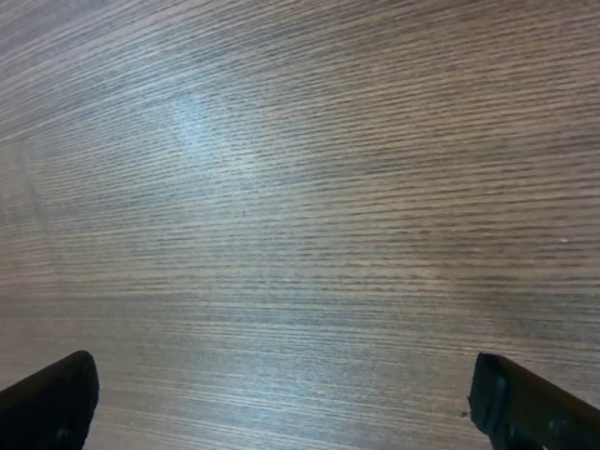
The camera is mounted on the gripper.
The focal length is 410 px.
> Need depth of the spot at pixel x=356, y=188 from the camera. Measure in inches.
6.7 inches
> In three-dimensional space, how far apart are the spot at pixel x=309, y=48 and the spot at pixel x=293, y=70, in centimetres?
1.1 centimetres
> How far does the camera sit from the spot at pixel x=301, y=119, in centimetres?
17.3 centimetres
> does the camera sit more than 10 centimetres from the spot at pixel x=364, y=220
Yes
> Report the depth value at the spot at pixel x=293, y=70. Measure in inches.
6.7 inches
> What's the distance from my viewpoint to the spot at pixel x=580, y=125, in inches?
5.4 inches
